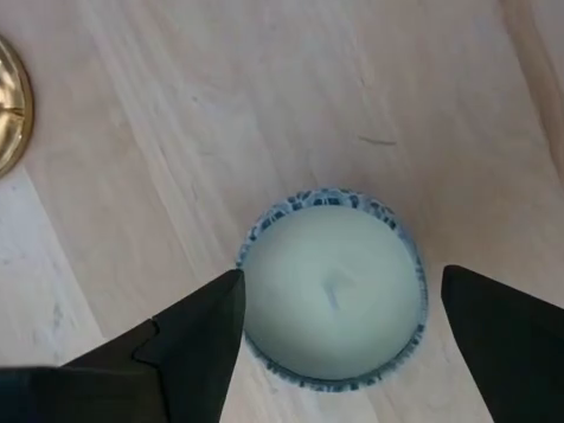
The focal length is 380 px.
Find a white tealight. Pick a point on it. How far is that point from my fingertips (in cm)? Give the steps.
Where the fingertips would meet: at (340, 280), depth ≈ 11.0 cm
White tealight: at (332, 318), depth ≈ 11.8 cm
Ahead = object depth - fingertip depth = 11.8 - 11.0 = 0.8 cm
Right of the fingertips ≈ -0.2 cm
Down from the fingertips ≈ 1.3 cm
Straight-line distance = √(ahead² + right² + down²) = √(0.8² + (-0.2)² + 1.3²) = 1.5 cm
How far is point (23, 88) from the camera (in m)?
0.14
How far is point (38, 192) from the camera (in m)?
0.15
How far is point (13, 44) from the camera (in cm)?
14.5
